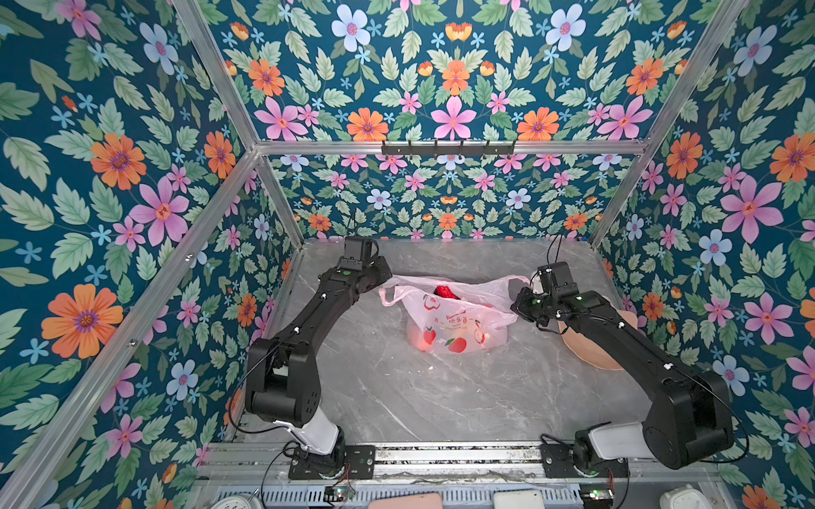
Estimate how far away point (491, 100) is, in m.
0.86
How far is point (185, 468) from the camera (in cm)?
71.3
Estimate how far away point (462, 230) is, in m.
1.24
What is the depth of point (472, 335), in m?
0.91
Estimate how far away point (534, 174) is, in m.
1.05
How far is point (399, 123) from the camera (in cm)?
90.5
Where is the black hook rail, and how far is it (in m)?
(436, 149), 0.939 m
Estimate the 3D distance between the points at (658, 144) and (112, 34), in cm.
130.1
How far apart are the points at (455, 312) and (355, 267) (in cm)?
30.6
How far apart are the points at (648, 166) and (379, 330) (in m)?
0.99
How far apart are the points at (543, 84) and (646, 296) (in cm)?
71.6
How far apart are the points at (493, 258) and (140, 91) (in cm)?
103.4
